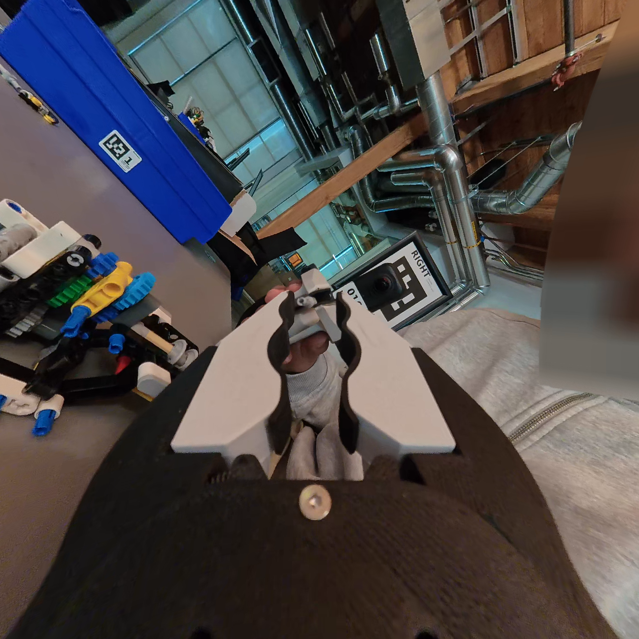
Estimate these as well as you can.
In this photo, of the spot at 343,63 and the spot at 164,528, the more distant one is the spot at 343,63.
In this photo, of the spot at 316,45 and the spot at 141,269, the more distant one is the spot at 316,45.
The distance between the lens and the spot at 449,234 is 2.91 m.
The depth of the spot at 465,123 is 2.82 m.
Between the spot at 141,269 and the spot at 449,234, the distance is 3.20 m.
